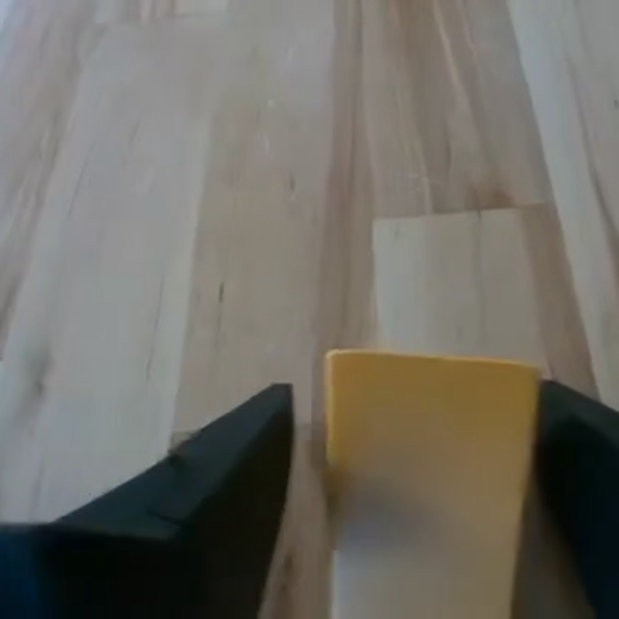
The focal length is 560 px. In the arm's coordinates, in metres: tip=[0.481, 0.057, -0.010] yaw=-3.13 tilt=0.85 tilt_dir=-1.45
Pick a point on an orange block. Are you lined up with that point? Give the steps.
Orange block: pixel (430, 465)
Going straight down, the gripper lands at: (421, 412)
Error right in the picture ≈ 0.002 m
Error up in the picture ≈ -0.016 m
Picture right, in the arm's axes = (cos(yaw), sin(yaw)) = (cos(-3.13), sin(-3.13)) = (-1.000, -0.012)
Picture up, in the arm's axes = (-sin(yaw), cos(yaw)) = (0.012, -1.000)
Move = error right · picture right + error up · picture up = 0.002 · (-1.000, -0.012) + (-0.016) · (0.012, -1.000) = (-0.002, 0.016) m
Goal = tip + move = (0.481, 0.057) + (-0.002, 0.016) = (0.479, 0.073) m
Distance to move = √((-0.002)² + 0.016²) = 0.016 m
Lined up (within 0.02 m)? 0.016 < 0.02, so yes
